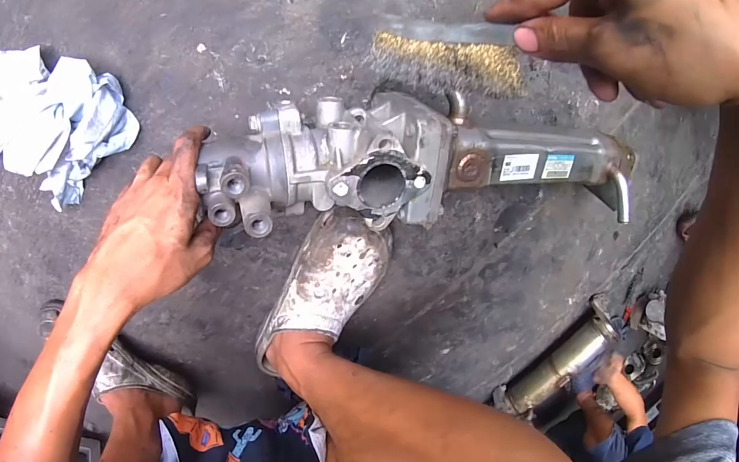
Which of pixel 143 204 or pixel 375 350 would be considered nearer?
pixel 143 204

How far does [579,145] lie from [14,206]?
666 millimetres

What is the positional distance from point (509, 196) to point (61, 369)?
0.549 m

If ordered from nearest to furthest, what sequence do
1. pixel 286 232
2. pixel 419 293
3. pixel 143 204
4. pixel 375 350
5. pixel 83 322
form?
1. pixel 83 322
2. pixel 143 204
3. pixel 286 232
4. pixel 419 293
5. pixel 375 350

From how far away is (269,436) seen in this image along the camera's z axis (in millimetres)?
388

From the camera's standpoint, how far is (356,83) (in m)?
0.362

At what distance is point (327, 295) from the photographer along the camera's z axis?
425mm

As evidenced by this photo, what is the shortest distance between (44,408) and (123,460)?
0.653 feet

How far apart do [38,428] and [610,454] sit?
1169 mm

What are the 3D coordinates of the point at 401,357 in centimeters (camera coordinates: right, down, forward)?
(6.4, 23.5, 68.3)

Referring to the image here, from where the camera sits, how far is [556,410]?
1092 mm

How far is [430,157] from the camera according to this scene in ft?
0.995

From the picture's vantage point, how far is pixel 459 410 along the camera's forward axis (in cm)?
25.0

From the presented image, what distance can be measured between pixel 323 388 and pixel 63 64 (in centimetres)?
40.9

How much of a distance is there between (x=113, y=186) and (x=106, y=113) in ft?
0.327

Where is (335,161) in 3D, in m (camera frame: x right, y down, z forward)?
(-0.026, -0.056, 0.300)

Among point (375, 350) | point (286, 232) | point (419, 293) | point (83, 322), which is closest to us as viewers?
point (83, 322)

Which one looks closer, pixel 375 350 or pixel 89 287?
pixel 89 287

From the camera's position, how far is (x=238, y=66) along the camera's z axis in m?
0.313

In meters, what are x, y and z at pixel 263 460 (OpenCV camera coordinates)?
(-0.110, 0.252, 0.345)

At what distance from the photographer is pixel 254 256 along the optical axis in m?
0.439

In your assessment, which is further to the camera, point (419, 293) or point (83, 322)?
point (419, 293)

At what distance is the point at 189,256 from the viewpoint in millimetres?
255
